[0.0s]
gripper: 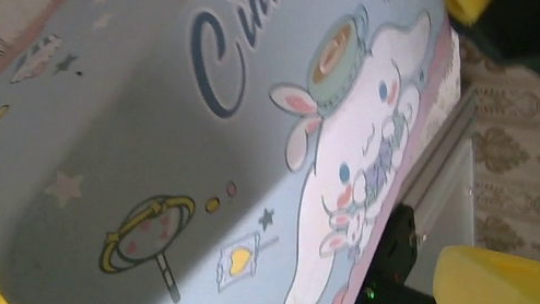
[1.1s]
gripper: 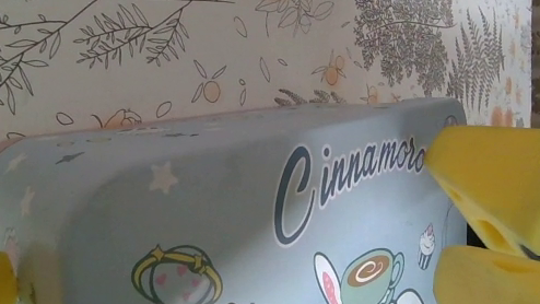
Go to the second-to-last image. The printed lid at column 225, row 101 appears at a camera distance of 92 mm.
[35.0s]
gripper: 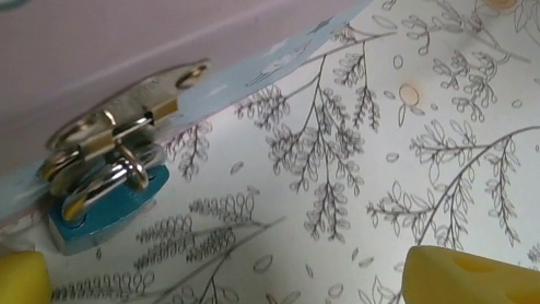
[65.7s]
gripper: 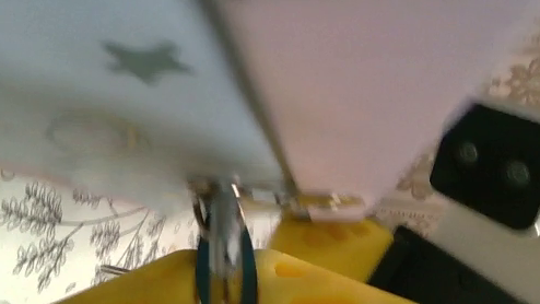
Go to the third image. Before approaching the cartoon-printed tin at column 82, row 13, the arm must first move 16 mm left and 61 mm up.
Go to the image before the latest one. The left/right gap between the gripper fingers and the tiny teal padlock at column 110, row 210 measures 25 mm left.
